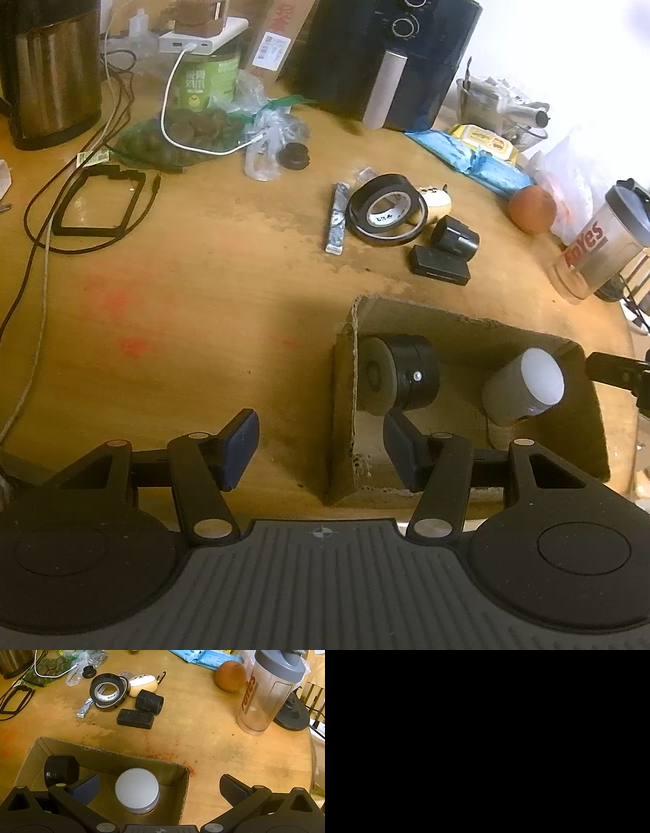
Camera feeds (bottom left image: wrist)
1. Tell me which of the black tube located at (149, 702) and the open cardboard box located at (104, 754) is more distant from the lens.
the black tube
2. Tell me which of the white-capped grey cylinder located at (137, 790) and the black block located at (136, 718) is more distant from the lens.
the black block
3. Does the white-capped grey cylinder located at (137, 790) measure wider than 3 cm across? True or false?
true
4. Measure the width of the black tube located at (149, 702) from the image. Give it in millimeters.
About 52 mm.
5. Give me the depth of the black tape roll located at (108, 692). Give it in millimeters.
The camera is 416 mm from the black tape roll located at (108, 692).
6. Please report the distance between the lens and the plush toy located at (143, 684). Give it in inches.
Approximately 15.1 in.
